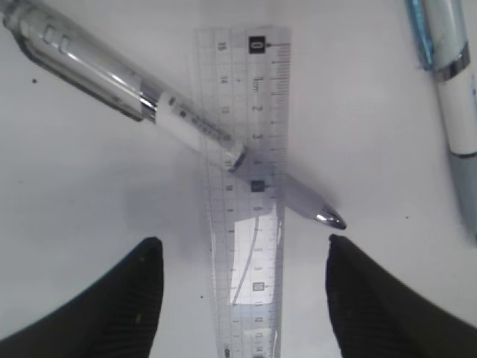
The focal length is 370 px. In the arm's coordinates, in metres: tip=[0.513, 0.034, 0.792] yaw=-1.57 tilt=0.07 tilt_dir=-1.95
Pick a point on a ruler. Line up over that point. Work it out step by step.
Ruler: pixel (244, 63)
Spot straight below the gripper: (240, 216)
Offset right in the image ≈ 0.001 m
Offset up in the image ≈ 0.060 m
Image right, in the arm's axes = (cos(yaw), sin(yaw)) = (cos(-1.57), sin(-1.57)) = (0.001, -1.000)
Image up, in the arm's axes = (-sin(yaw), cos(yaw)) = (1.000, 0.001)
Move = offset right × image right + offset up × image up = 0.001 × (0.001, -1.000) + 0.060 × (1.000, 0.001) = (0.060, -0.001) m
Target = tip + move = (0.513, 0.034) + (0.060, -0.001) = (0.573, 0.033) m
Length of the move = √(0.060² + (-0.001)²) = 0.060 m
Lined up before moving (within 0.02 m)? 0.060 ≥ 0.02, so no
